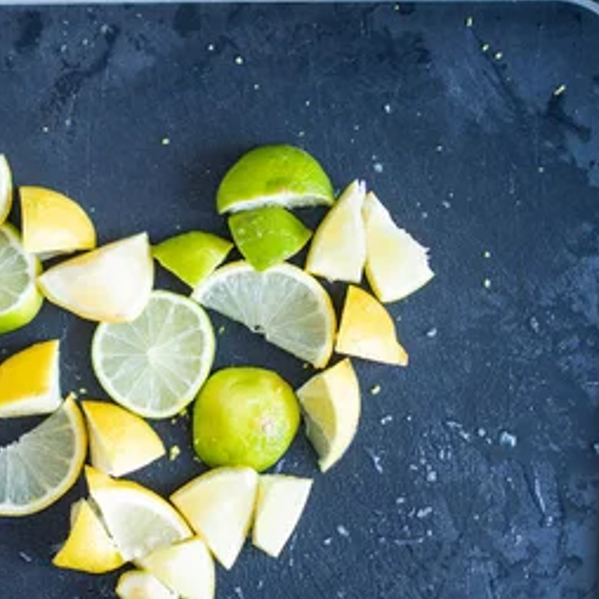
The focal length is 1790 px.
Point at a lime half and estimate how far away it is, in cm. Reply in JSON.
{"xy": [156, 357], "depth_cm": 72.9}
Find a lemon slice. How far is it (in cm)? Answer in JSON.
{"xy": [274, 307], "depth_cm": 73.2}
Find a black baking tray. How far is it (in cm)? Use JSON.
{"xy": [437, 456], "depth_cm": 73.8}
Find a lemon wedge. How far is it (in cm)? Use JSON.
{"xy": [31, 468], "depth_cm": 73.4}
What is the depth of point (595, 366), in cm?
74.1
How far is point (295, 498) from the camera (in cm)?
73.0
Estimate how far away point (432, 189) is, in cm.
74.1
